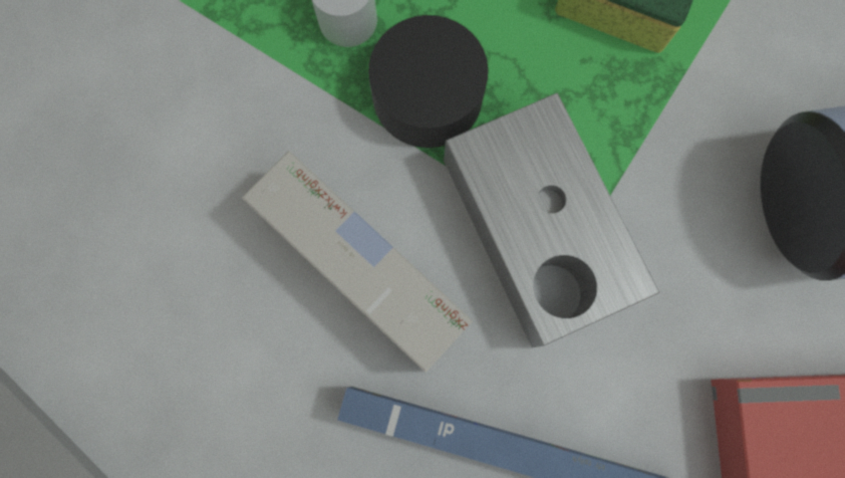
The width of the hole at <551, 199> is 1.3 cm.
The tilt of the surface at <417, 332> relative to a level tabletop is 0 deg.
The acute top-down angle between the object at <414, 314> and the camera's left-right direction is 43 deg.
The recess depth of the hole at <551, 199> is 0.9 cm.
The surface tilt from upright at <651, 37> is 0 deg.
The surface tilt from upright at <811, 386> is 90 deg.
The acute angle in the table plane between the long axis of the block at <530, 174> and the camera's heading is 25 deg.
